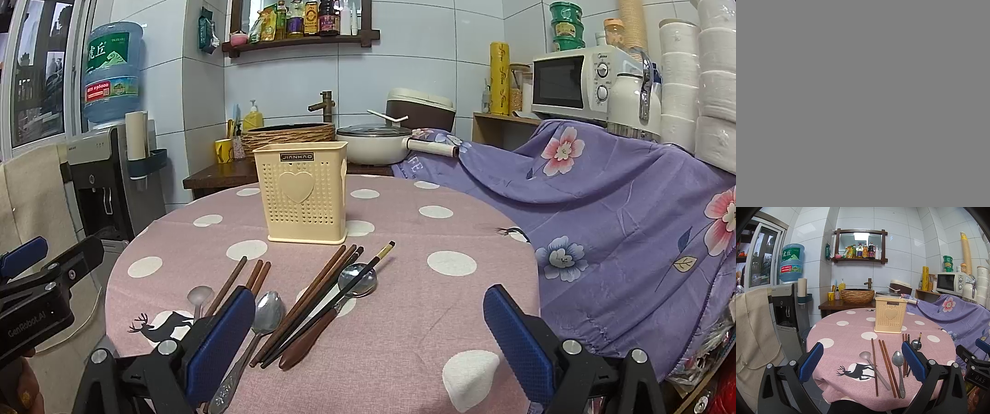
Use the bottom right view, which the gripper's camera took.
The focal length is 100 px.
**Question:** How far is the dark wooden shelf near column 863, row 259 from me, looking through this camera in centimetres?
**Answer:** 115.1

**Question:** Could you estimate how far the woven basin near column 857, row 296 is from the camera in centimetres?
**Answer:** 93.8

**Question:** Which is nearer to the camera, would you say: point column 925, row 385 or point column 824, row 256?
**Answer:** point column 925, row 385

**Question:** how far away is point column 915, row 261 from the camera in this shot
Use centimetres.
**Answer:** 120.6

**Question:** Find the real distance, not the image one, between point column 840, row 256 and the dark wooden shelf near column 863, row 259. Use centimetres.
**Answer:** 31.0

**Question:** Find the distance between point column 892, row 349 and the camera. Use centimetres.
**Answer:** 32.6

